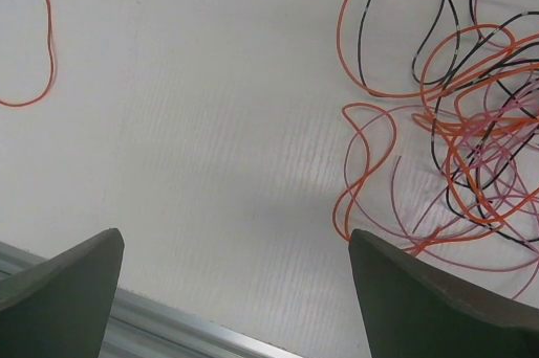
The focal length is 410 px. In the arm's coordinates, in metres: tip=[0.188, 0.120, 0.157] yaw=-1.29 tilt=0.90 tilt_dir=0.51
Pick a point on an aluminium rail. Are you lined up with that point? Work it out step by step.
Aluminium rail: pixel (214, 357)
Where the gripper would land, going straight down: (295, 210)
Gap right in the image ≈ -0.067 m
Gap up in the image ≈ -0.119 m
Image right, in the arm's axes = (cos(yaw), sin(yaw)) = (cos(-1.29), sin(-1.29)) = (0.277, -0.961)
Image up, in the arm's axes = (-sin(yaw), cos(yaw)) = (0.961, 0.277)
Move = gap right × image right + gap up × image up = -0.067 × (0.277, -0.961) + (-0.119) × (0.961, 0.277) = (-0.133, 0.031) m
Goal = tip + move = (0.188, 0.120) + (-0.133, 0.031) = (0.055, 0.151) m
Distance to move = √((-0.133)² + 0.031²) = 0.137 m
Lined up (within 0.02 m)? 0.137 ≥ 0.02, so no
